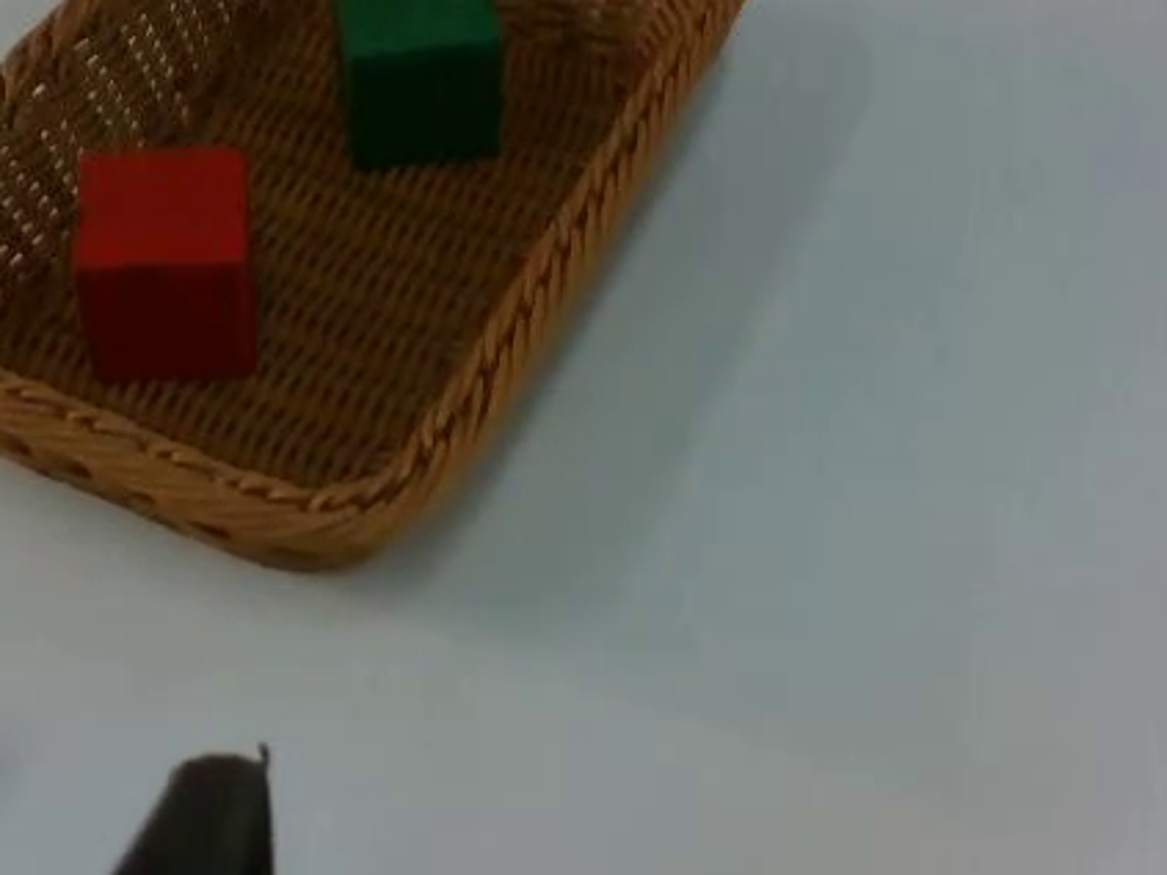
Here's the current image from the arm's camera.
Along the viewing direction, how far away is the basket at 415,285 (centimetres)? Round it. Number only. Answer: 53
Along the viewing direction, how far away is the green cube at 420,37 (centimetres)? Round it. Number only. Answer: 53
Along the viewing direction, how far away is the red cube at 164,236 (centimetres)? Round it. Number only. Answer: 48
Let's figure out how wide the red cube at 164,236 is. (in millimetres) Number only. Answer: 49
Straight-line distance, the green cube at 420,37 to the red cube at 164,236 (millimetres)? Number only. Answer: 113
